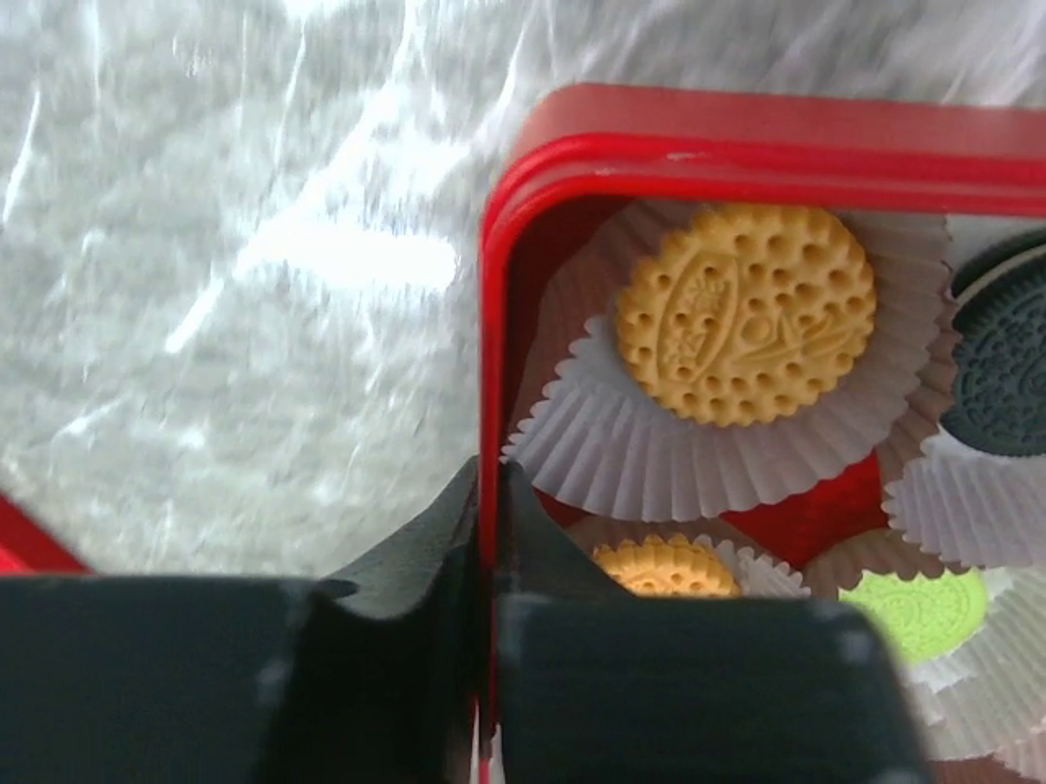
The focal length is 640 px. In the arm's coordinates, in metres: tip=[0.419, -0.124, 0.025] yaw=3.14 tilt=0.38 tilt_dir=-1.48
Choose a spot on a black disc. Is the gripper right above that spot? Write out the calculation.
Black disc: pixel (997, 417)
Spot straight below the gripper: (499, 445)
Offset right in the picture ≈ 0.103 m
Offset up in the picture ≈ 0.022 m
Picture right, in the arm's axes = (cos(yaw), sin(yaw)) = (cos(3.14), sin(3.14)) = (-1.000, 0.002)
Picture up, in the arm's axes = (-sin(yaw), cos(yaw)) = (-0.002, -1.000)
Move = offset right · picture right + offset up · picture up = 0.103 · (-1.000, 0.002) + 0.022 · (-0.002, -1.000) = (-0.103, -0.022) m
New position = tip + move = (0.419, -0.124) + (-0.103, -0.022) = (0.316, -0.146) m
Length of the move = √((-0.103)² + (-0.022)²) = 0.105 m
Lined up (within 0.02 m)? 0.105 ≥ 0.02, so no
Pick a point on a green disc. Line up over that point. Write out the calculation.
Green disc: pixel (927, 613)
Spot straight below the gripper: (499, 445)
Offset right in the picture ≈ 0.108 m
Offset up in the picture ≈ -0.036 m
Picture right, in the arm's axes = (cos(yaw), sin(yaw)) = (cos(3.14), sin(3.14)) = (-1.000, 0.002)
Picture up, in the arm's axes = (-sin(yaw), cos(yaw)) = (-0.002, -1.000)
Move = offset right · picture right + offset up · picture up = 0.108 · (-1.000, 0.002) + (-0.036) · (-0.002, -1.000) = (-0.108, 0.036) m
New position = tip + move = (0.419, -0.124) + (-0.108, 0.036) = (0.311, -0.088) m
Length of the move = √((-0.108)² + 0.036²) = 0.114 m
Already lined up (within 0.02 m)? 0.114 ≥ 0.02, so no
